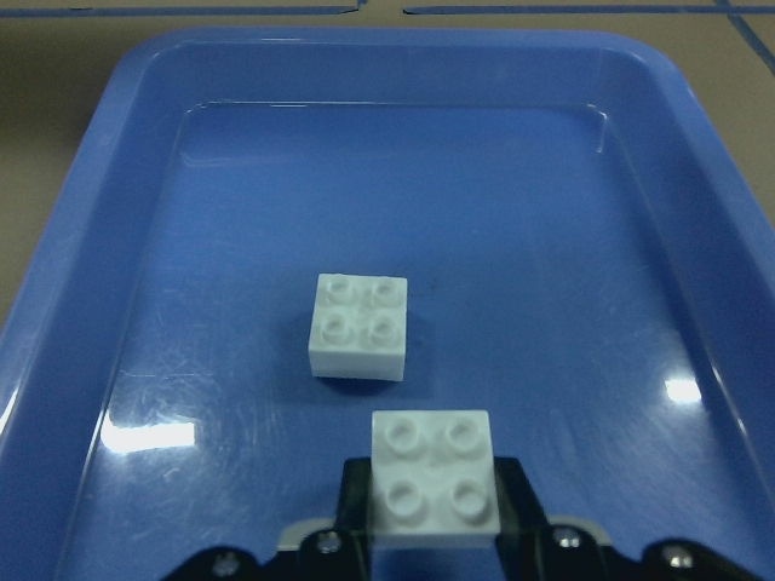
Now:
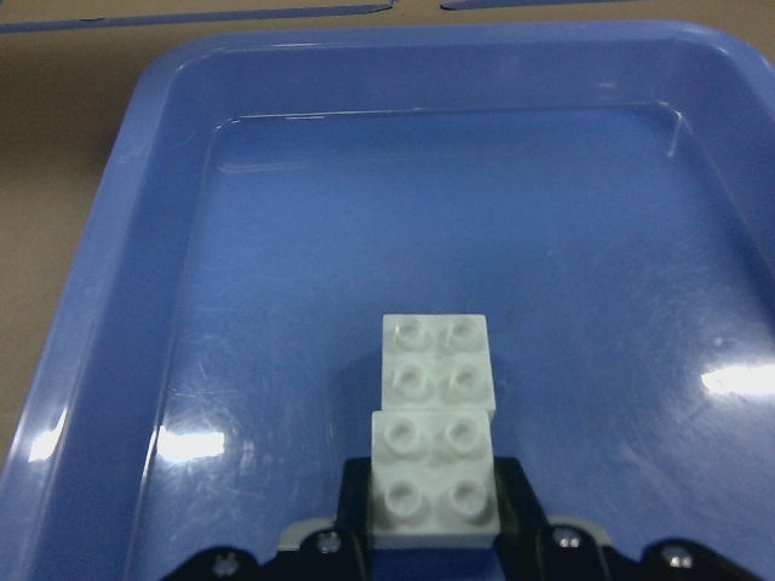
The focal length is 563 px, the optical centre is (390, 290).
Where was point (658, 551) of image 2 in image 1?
on the gripper
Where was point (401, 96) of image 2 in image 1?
[357, 90]
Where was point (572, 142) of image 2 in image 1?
[508, 137]
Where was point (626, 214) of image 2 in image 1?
[548, 202]
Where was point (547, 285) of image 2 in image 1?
[471, 260]
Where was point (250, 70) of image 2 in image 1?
[219, 61]
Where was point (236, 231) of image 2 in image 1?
[198, 204]
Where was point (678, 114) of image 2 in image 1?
[604, 115]
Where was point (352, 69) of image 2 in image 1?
[313, 64]
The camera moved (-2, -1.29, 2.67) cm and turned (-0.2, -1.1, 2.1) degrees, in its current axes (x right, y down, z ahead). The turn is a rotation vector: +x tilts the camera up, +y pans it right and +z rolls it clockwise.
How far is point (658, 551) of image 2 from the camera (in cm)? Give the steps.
In image 1: it moves with the camera, so can't triangulate
Estimated depth ≈ 10.7 cm
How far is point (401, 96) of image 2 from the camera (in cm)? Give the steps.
In image 1: (357, 90)
Lens distortion: small
Corrected for the turn = (357, 90) rotated by (0.2, 1.1, -2.1) degrees = (360, 89)
Parallax in x = 360 - 401 = -41 px
Pixels from centre = 360 - 390 = -30 px
Depth = (focal length * move right - pixels from centre * move ahead) / parallax = (563 * (-2) - (-30) * 2.67) / (-41) = (-1126 - (-80.1)) / (-41) = -1045.9 / (-41) = 25.5 cm
